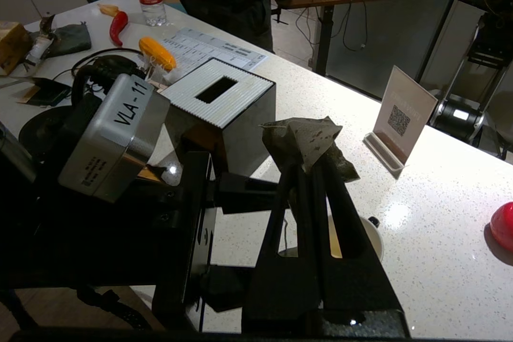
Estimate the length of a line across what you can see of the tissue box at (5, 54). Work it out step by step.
Physical size ≈ 14.1 cm
Opposite edges: (5, 22), (5, 75)
Size in pixels = 75 - 22 = 53 px
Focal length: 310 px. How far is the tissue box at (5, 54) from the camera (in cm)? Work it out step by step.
Depth = focal length × physical size / size in pixels = 310 × 14.1 / 53 = 82.5 cm
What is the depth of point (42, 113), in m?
0.663
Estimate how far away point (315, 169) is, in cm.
11.5
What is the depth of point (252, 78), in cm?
49.0
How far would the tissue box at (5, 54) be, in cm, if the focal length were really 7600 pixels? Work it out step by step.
Depth = focal length × physical size / size in pixels = 7600 × 14.1 / 53 = 2021.9 cm
